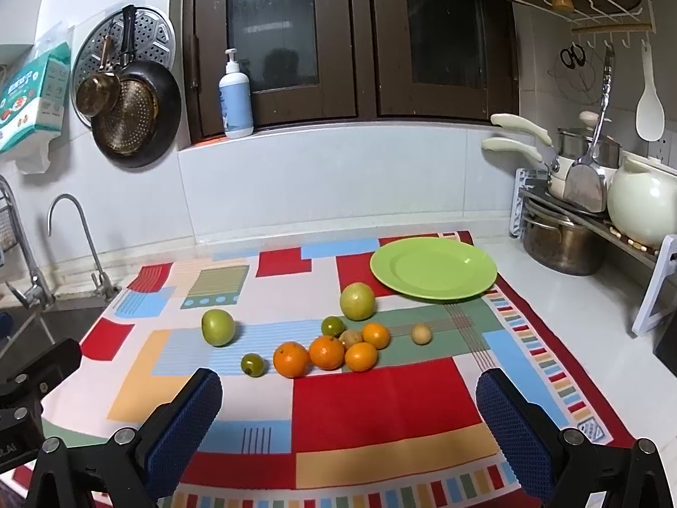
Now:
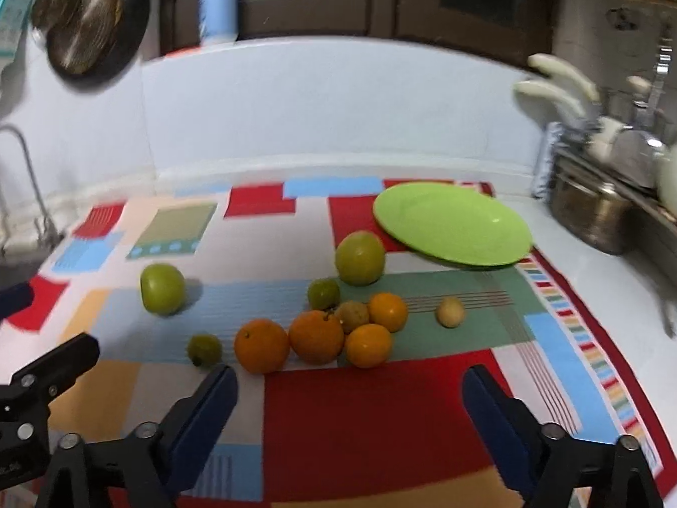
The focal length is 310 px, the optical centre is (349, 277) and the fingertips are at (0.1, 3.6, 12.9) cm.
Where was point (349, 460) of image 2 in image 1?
[348, 426]
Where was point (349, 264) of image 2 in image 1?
[349, 306]
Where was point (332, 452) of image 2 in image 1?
[336, 421]
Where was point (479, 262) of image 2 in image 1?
[450, 297]
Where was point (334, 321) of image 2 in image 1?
[338, 342]
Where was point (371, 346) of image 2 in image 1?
[361, 356]
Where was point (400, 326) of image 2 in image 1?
[385, 345]
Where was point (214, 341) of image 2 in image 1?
[260, 360]
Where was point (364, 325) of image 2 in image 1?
[357, 343]
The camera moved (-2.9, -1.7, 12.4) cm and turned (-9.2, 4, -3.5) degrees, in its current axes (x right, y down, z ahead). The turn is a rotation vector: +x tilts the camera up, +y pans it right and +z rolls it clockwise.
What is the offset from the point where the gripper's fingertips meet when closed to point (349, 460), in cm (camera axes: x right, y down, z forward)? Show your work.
Match in image 1: (348, 426)
Lens distortion: large, but it has little effect on this depth
Without the rotation = (348, 426) rotated by (9.2, -4, 3.5) degrees = (320, 368)
Parallax in y = 368 − 460 = -92 px
Pixels from centre = 368 − 277 = 91 px
Depth = (focal length × move down − pixels from centre × move ahead) ÷ parallax = (310 × (-1.7) − 91 × 12.4) ÷ (-92) = (-527 − 1128.4) ÷ (-92) = -1655.4 ÷ (-92) = 18.0 cm
Right of the camera ≈ 0.0 cm
Down from the camera ≈ 12.2 cm
From the fingertips = (right, down, depth) − fingertips = (0.0, 12.2, 18.0) − (0.1, 3.6, 12.9) = (-0.1, 8.6, 5.1) cm
Would closing now pinch that exact spot? no
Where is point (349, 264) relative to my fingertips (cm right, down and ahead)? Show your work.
Match in image 1: (349, 306)
Lens distortion: small
Without the rotation = (349, 306) rotated by (9.2, -4, 3.5) degrees = (327, 255)
Parallax in x = 327 − 349 = -22 px
Pixels from centre = 327 − 349 = -22 px
Depth = (focal length × move right − pixels from centre × move ahead) ÷ parallax = (310 × (-2.9) − (-22) × 12.4) ÷ (-22) = (-899 − (-272.8)) ÷ (-22) = -626.2 ÷ (-22) = 28.5 cm
Right of the camera = (x − centre x) × depth ÷ focal length = (349 − 349) × 28.5 ÷ 310 = 0.0 cm
Down from the camera = (y − centre y) × depth ÷ focal length = (264 − 277) × 28.5 ÷ 310 = -1.2 cm
From the fingertips = (right, down, depth) − fingertips = (0.0, -1.2, 28.5) − (0.1, 3.6, 12.9) = (-0.1, -4.8, 15.6) cm
Would closing now pinch that exact spot? no
